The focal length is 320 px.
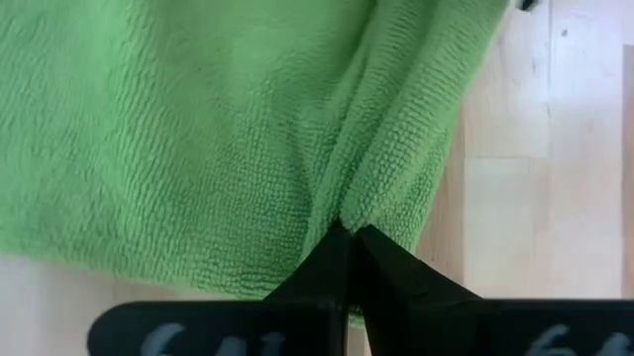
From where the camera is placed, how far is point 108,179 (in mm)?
106

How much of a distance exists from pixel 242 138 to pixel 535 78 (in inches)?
4.72

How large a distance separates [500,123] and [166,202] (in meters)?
0.129

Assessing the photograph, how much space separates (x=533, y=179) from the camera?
13.2 centimetres

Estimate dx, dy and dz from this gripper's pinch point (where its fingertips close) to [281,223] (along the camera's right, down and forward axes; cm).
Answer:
(-2.3, -0.4, 0.2)

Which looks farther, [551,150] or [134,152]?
[551,150]

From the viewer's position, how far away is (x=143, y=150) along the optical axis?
0.343 feet

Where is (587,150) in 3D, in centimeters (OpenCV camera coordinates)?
(11.5, -1.3, 13.6)

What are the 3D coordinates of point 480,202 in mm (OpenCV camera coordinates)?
(64, 8, 127)

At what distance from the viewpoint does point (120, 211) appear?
4.16 inches

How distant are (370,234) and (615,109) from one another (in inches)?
5.05

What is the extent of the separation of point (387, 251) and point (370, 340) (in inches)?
0.97

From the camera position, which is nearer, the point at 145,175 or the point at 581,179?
the point at 145,175

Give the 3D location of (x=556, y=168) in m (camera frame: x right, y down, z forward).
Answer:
(0.100, -0.005, 0.134)

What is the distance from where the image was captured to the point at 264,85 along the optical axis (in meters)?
0.117

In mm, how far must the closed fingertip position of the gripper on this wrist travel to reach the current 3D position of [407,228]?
20

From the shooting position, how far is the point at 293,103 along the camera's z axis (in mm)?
116

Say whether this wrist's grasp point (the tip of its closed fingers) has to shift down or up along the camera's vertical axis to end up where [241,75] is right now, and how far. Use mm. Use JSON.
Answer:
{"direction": "up", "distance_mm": 58}

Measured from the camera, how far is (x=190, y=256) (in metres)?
0.109

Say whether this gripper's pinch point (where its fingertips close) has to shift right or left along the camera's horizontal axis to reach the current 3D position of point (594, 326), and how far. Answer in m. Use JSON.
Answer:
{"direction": "right", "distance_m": 0.020}

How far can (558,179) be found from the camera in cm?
13.4

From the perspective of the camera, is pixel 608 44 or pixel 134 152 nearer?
pixel 134 152

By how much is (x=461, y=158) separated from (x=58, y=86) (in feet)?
0.475

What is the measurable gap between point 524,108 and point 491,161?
26 millimetres

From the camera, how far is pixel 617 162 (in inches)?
5.39
